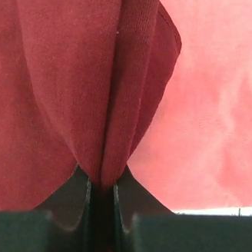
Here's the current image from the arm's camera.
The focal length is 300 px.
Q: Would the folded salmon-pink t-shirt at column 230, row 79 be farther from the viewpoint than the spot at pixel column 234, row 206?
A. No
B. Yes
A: A
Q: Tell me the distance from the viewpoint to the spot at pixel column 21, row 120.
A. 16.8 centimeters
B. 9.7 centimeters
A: A
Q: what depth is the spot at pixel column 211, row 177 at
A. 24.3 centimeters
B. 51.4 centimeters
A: A
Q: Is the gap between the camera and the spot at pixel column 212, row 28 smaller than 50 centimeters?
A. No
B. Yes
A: B
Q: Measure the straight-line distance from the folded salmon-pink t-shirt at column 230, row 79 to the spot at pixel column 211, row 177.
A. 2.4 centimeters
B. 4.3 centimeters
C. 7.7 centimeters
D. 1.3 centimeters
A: C
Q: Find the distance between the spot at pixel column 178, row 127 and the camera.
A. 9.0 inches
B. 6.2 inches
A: A
